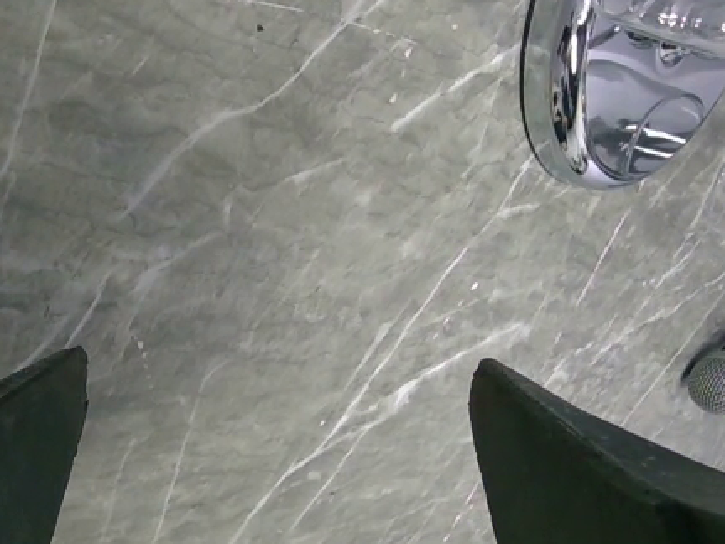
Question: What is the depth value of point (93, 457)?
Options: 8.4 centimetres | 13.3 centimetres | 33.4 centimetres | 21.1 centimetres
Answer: 21.1 centimetres

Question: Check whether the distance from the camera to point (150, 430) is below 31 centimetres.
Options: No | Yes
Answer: Yes

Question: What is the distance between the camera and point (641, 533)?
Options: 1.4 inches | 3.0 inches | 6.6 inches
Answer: 3.0 inches

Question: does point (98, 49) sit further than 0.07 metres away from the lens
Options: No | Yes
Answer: Yes

